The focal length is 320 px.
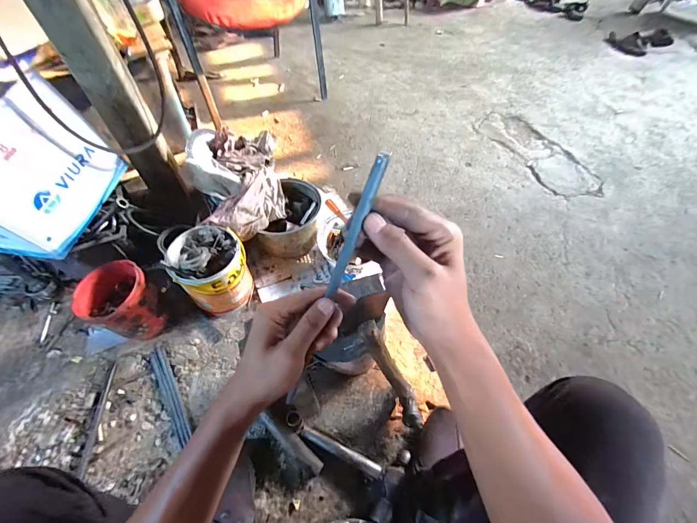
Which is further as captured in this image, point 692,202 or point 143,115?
point 692,202

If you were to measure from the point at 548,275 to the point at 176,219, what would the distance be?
1.255 m

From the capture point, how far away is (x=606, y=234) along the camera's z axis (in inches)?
43.95

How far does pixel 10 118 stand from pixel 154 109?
42.7 centimetres

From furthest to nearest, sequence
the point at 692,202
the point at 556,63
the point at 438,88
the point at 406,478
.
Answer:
the point at 556,63, the point at 438,88, the point at 692,202, the point at 406,478

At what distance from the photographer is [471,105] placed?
1609 millimetres

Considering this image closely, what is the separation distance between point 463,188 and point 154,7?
4.052 feet

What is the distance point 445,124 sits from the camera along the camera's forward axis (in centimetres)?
151.3

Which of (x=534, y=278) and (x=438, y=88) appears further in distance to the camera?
(x=438, y=88)

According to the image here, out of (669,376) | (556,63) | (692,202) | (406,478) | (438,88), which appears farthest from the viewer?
(556,63)

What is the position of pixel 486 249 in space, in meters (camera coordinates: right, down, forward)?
(0.462, -0.039, 1.072)

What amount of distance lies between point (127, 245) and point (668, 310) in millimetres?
1577

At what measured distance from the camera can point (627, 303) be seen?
0.950m

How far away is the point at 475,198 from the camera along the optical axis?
3.999 feet

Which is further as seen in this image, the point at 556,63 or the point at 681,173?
the point at 556,63

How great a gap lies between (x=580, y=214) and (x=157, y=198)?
1.494 m

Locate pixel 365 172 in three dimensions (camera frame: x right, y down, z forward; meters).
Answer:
(0.069, -0.357, 1.283)

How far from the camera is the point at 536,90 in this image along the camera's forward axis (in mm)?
1745

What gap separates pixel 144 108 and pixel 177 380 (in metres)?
0.734

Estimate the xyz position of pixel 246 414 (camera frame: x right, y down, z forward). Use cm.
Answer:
(-8.7, 13.1, 27.3)

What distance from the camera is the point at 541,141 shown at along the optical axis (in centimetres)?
145.3

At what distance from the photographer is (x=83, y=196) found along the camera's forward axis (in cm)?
82.4

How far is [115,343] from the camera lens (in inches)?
33.65
